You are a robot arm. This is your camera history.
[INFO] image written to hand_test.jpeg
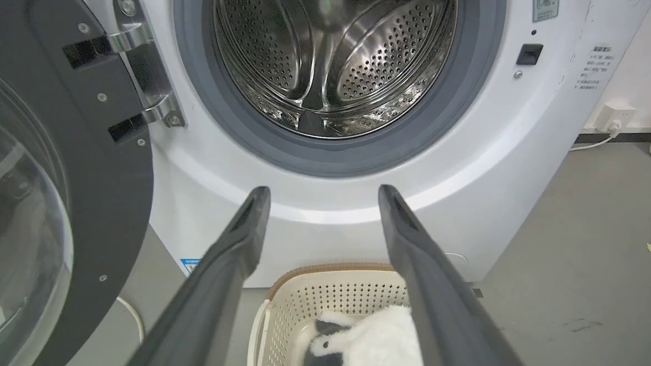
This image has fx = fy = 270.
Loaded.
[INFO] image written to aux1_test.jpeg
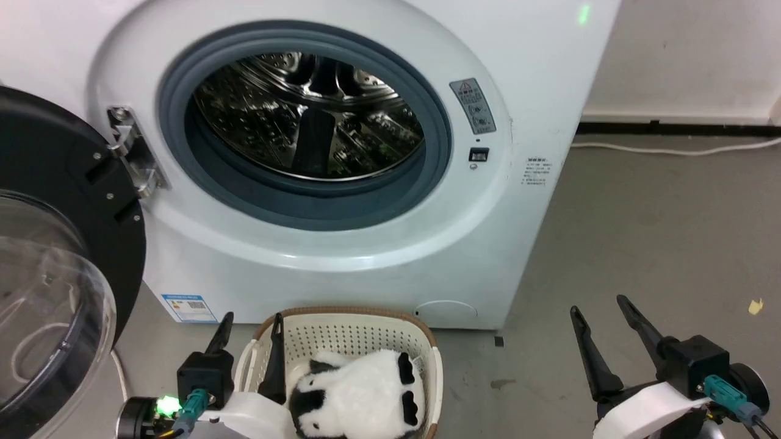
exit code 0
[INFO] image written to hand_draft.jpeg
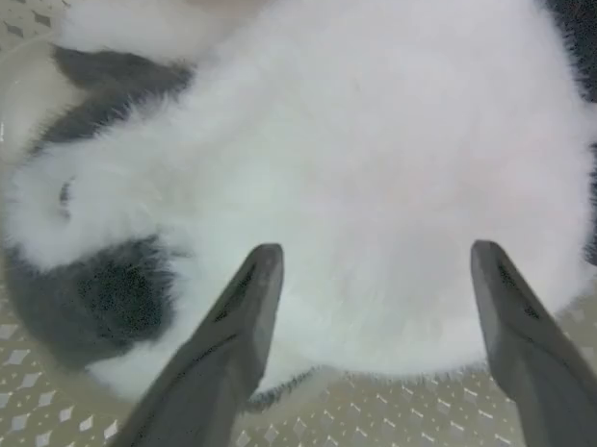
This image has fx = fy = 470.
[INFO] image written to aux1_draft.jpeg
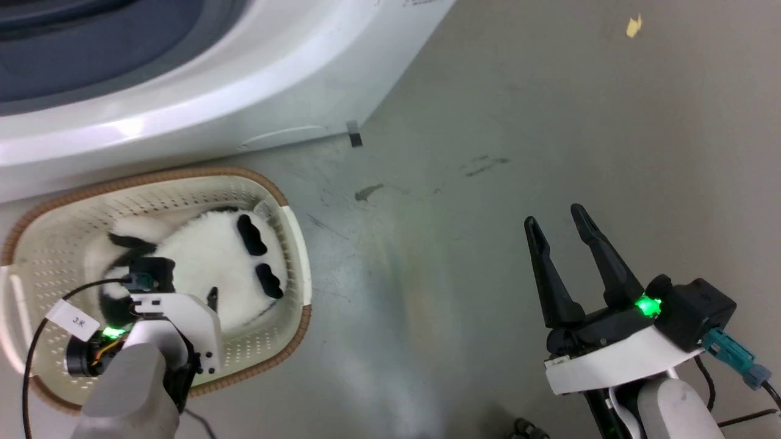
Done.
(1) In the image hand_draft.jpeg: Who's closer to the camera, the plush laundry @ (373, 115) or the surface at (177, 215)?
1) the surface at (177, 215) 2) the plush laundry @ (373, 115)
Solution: 2)
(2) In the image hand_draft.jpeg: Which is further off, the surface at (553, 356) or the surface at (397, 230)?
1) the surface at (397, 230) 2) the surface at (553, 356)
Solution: 1)
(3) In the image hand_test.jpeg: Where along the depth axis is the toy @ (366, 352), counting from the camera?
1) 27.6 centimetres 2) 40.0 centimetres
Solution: 2)
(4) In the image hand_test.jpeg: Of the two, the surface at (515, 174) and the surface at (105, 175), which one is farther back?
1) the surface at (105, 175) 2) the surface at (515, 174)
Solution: 2)
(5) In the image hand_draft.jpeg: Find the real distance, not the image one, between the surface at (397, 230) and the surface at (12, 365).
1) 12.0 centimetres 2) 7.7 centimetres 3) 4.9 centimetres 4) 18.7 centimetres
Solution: 4)
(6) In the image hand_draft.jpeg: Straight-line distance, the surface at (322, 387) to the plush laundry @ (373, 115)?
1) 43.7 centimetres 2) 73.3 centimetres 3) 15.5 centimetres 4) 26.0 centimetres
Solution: 3)
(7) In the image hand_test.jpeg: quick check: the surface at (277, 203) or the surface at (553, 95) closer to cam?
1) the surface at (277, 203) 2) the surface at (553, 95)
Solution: 2)
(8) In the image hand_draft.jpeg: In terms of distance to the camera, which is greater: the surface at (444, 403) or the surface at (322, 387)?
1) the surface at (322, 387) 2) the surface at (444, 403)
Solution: 1)
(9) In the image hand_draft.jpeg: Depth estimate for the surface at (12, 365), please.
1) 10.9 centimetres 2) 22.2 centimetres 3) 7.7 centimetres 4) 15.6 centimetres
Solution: 2)
